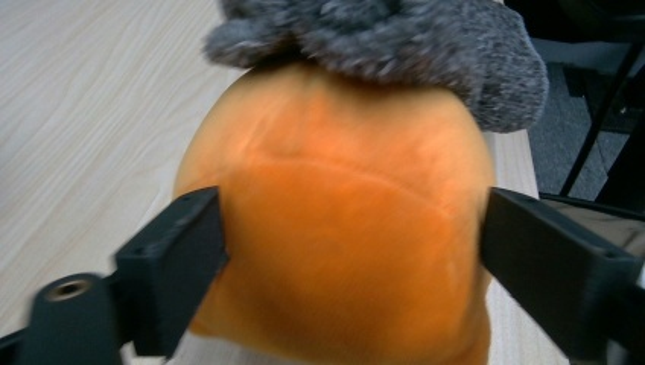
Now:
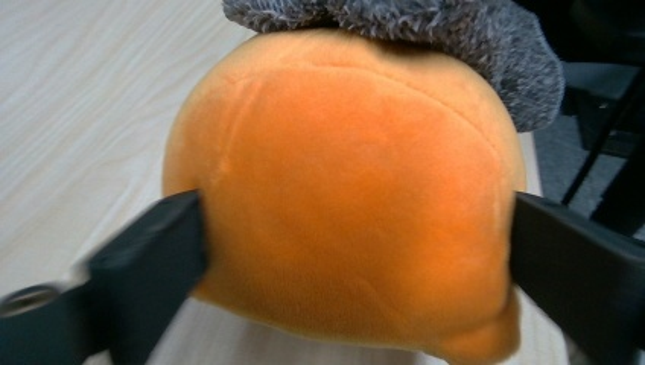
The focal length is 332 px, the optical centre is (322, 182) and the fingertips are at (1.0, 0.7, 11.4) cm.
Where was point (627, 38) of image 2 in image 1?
[612, 23]
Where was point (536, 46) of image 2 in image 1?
[520, 47]
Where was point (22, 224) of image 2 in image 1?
[72, 229]
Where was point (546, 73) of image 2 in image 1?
[530, 75]
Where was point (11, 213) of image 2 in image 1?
[62, 221]
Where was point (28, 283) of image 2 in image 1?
[72, 273]
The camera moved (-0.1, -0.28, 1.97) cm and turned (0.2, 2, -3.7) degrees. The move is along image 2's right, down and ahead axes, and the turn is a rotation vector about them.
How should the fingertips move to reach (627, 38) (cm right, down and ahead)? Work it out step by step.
Same point in image 1: (612, 23)
Lens distortion: small
Corrected for the turn = (612, 23) rotated by (-0.2, -2, 3.7) degrees = (601, 47)
Disparity in x = 601 - 627 = -26 px
Pixels from centre = 601 - 322 = 279 px
Depth = (focal length × move right - pixels from centre × move ahead) / disparity = (332 × (-0.1) - 279 × 1.97) / (-26) = (-33.2 - 549.63) / (-26) = -582.83 / (-26) = 22.4 cm
Right of the camera ≈ 20.8 cm
Down from the camera ≈ -9.8 cm
Offset = (right, down, depth) - fingertips = (20.8, -9.8, 22.4) - (1.0, 0.7, 11.4) = (19.8, -10.5, 11.0) cm
Would closing now pinch that exact spot? no
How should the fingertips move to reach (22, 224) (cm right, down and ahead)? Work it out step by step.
Same point in image 1: (72, 229)
Lens distortion: small
Corrected for the turn = (72, 229) rotated by (-0.2, -2, 3.7) degrees = (51, 214)
Disparity in x = 51 - 22 = 29 px
Pixels from centre = 51 - 322 = -271 px
Depth = (focal length × move right - pixels from centre × move ahead) / disparity = (332 × (-0.1) - (-271) × 1.97) / 29 = (-33.2 - (-533.87)) / 29 = 500.67 / 29 = 17.3 cm
Right of the camera ≈ -15.9 cm
Down from the camera ≈ 2.2 cm
Offset = (right, down, depth) - fingertips = (-15.9, 2.2, 17.3) - (1.0, 0.7, 11.4) = (-16.9, 1.5, 5.9) cm
Would closing now pinch that exact spot? no
